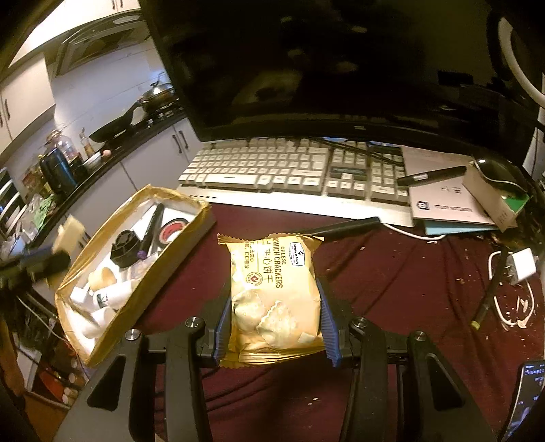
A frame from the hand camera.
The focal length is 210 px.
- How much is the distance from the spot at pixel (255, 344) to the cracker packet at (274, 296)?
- Close to 26 mm.
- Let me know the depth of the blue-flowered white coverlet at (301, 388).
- I don't see a blue-flowered white coverlet.
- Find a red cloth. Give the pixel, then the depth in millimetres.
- (392, 289), 174 mm
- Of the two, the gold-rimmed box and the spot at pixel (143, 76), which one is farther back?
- The spot at pixel (143, 76) is the more distant one.
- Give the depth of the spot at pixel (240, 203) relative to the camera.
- The depth is 305 mm.
